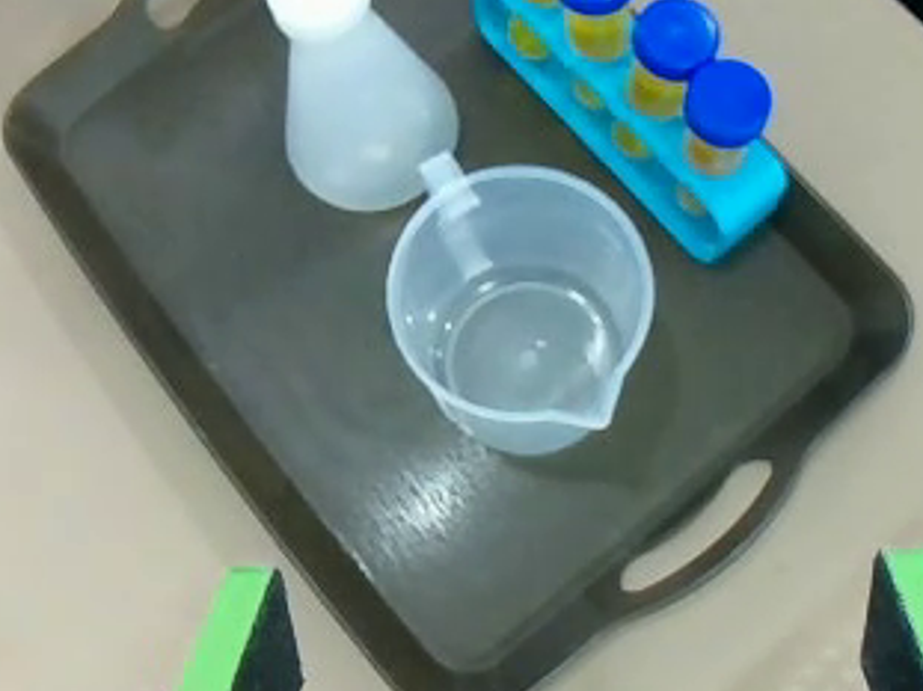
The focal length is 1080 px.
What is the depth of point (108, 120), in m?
0.530
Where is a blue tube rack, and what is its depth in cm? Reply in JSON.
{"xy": [737, 200], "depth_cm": 45.6}
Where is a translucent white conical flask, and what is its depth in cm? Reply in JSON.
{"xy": [369, 111], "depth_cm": 44.7}
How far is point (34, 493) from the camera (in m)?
0.475
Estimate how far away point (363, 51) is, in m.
0.420
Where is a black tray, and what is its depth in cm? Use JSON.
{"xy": [467, 561], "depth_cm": 46.2}
